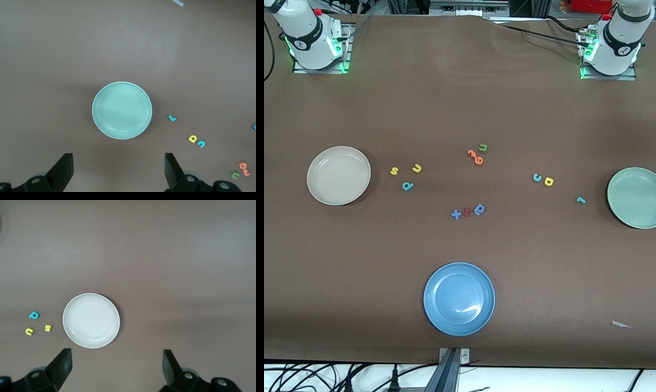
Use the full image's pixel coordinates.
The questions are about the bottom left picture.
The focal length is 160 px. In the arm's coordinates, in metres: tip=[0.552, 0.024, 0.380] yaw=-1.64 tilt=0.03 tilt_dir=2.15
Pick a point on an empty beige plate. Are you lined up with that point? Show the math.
Empty beige plate: pixel (91, 320)
Where the gripper would land: (127, 299)
Offset right in the image: about -0.127 m
Offset up in the image: about -0.076 m
Image right, in the arm's axes = (cos(yaw), sin(yaw)) = (cos(-1.64), sin(-1.64)) = (-0.069, -0.998)
Image up, in the arm's axes = (-sin(yaw), cos(yaw)) = (0.998, -0.069)
Move = offset right * image right + offset up * image up = -0.127 * (-0.069, -0.998) + (-0.076) * (0.998, -0.069) = (-0.067, 0.132) m
New position = tip + move = (0.552, 0.024) + (-0.067, 0.132) = (0.485, 0.156) m
Distance to move = sqrt((-0.067)^2 + 0.132^2) = 0.148 m
Lined up (within 0.02 m)? 0.148 >= 0.02, so no
